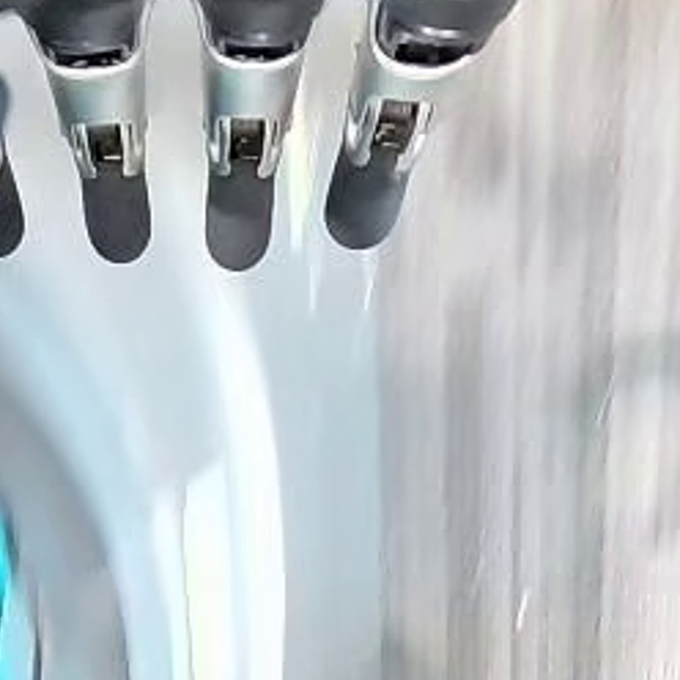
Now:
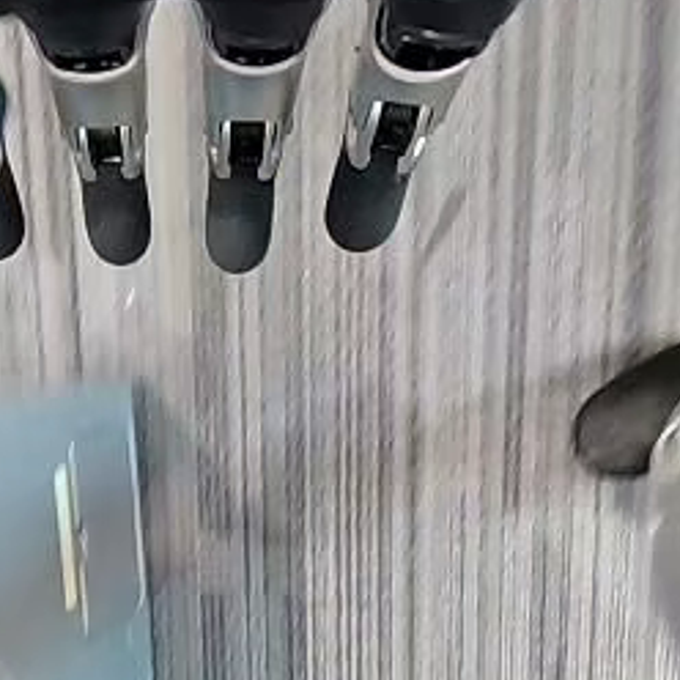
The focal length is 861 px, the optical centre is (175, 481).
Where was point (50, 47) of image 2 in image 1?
on the gripper
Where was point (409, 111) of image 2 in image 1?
on the gripper
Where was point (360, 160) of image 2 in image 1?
on the gripper
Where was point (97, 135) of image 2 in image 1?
on the gripper
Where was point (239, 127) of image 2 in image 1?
on the gripper
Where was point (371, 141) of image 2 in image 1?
on the gripper
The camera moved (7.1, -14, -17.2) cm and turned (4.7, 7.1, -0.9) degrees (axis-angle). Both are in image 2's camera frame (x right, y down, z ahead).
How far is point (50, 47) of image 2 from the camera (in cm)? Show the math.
Match in image 1: it moves with the camera, so can't triangulate
Depth by eye ≈ 11.7 cm
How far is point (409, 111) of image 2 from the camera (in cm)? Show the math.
Match in image 1: it moves with the camera, so can't triangulate
Depth by eye ≈ 13.0 cm
